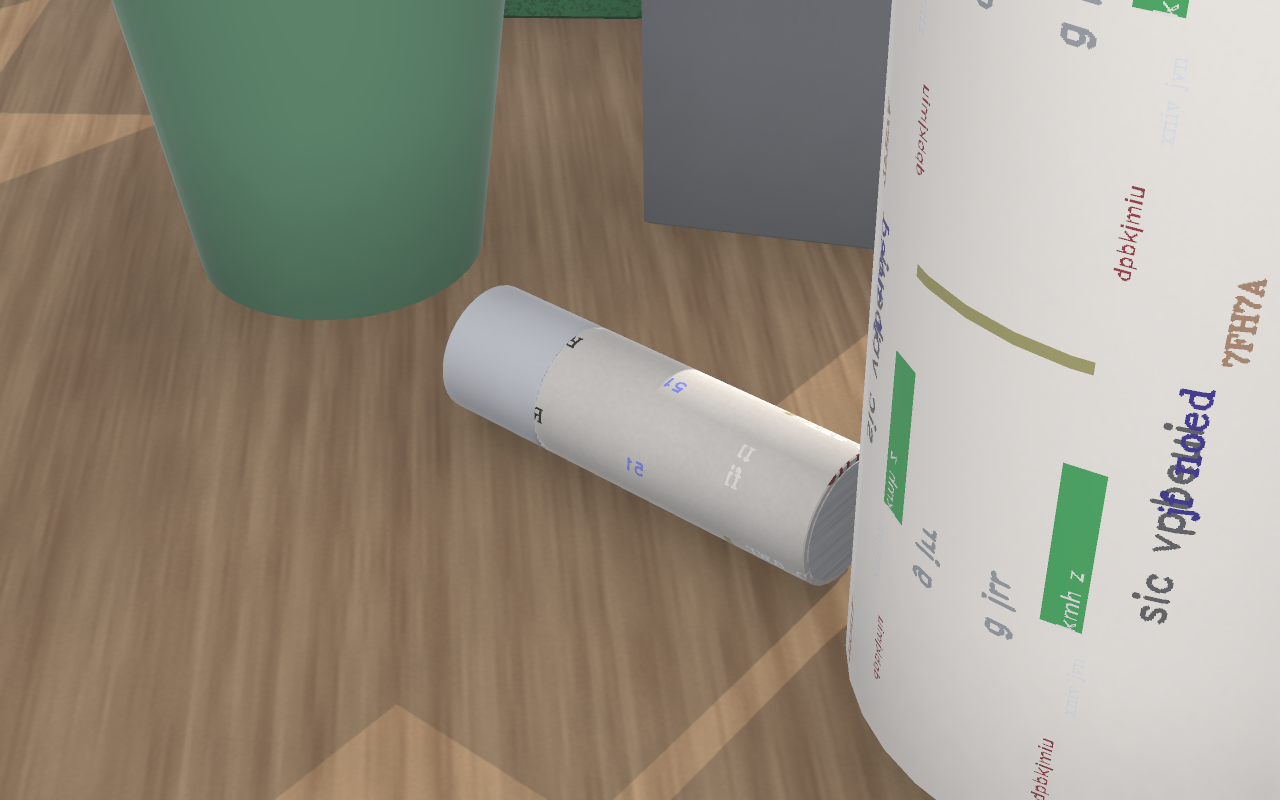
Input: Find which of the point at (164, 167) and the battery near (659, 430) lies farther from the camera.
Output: The point at (164, 167).
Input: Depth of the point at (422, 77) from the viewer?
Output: Looks like 31cm.
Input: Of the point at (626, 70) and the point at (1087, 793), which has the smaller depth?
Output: The point at (1087, 793) is in front.
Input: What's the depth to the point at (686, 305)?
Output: 34cm, roughly.
